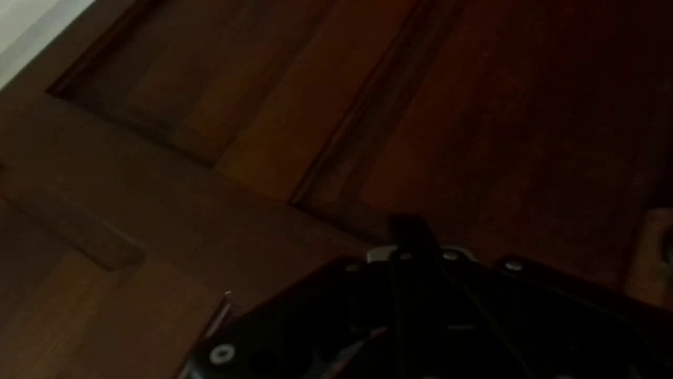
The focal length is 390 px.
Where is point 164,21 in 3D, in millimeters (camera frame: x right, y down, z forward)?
(-232, -227, 514)

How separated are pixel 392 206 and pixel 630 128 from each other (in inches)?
8.93

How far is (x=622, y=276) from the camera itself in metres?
0.30

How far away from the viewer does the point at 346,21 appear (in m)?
0.46

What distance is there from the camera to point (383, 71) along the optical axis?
42.3 cm

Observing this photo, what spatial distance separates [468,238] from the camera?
13.23 inches

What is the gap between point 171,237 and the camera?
0.37 meters

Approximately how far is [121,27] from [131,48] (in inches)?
1.38

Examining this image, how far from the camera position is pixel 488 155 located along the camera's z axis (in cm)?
36.6

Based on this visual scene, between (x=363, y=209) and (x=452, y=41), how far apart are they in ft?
0.71

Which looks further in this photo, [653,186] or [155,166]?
[155,166]

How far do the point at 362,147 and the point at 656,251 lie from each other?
25.6 cm

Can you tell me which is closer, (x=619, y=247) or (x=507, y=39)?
(x=619, y=247)

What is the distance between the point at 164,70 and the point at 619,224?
504mm

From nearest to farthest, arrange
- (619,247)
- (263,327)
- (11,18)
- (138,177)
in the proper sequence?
(263,327) < (619,247) < (138,177) < (11,18)

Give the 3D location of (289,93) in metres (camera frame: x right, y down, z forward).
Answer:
(-0.054, -0.109, 0.428)

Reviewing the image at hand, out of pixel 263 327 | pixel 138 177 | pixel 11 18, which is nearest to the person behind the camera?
pixel 263 327

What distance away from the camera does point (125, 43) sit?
51.0 centimetres

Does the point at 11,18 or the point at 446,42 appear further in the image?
the point at 11,18

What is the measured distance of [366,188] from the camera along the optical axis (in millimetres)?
376

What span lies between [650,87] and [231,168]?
0.41 metres

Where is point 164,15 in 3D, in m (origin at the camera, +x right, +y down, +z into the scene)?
(-0.234, -0.237, 0.519)

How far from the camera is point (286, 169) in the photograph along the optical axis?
0.39 meters
